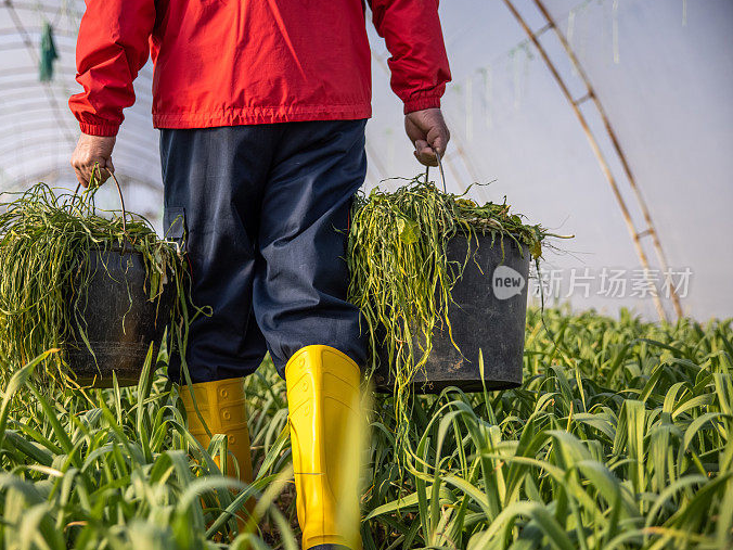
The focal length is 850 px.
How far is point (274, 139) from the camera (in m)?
1.776
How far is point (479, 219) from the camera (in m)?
1.722
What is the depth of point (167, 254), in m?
1.757
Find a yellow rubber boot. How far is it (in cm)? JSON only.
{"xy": [221, 420], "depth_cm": 177.9}
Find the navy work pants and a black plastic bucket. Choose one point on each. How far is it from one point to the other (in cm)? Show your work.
Navy work pants: at (265, 240), depth ≈ 178.2 cm
Black plastic bucket: at (477, 320), depth ≈ 173.2 cm
Offset across the image ≈ 46.4 cm
Depth offset = 178.2 − 173.2 = 5.0 cm
Distance = √(offset across the image² + depth offset²) = √(46.4² + 5.0²) = 46.7 cm
